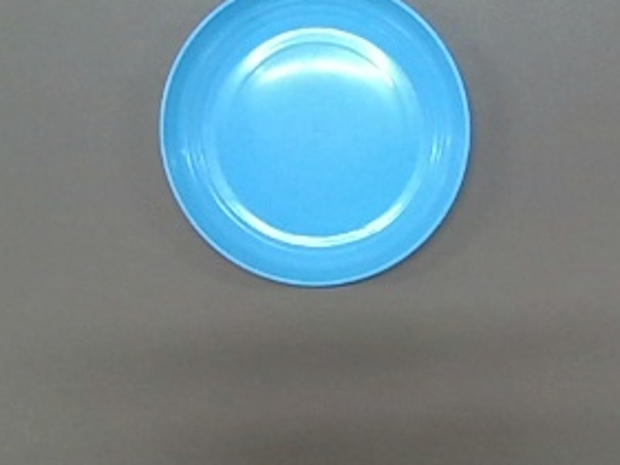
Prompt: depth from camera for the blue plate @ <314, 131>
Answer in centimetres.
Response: 56.3

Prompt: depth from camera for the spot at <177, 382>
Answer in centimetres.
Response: 59.4

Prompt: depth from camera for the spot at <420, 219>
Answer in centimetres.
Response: 55.3

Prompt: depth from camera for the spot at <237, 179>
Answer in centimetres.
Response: 56.9

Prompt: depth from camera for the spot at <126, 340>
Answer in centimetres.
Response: 59.4

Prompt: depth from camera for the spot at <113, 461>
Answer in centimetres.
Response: 60.4

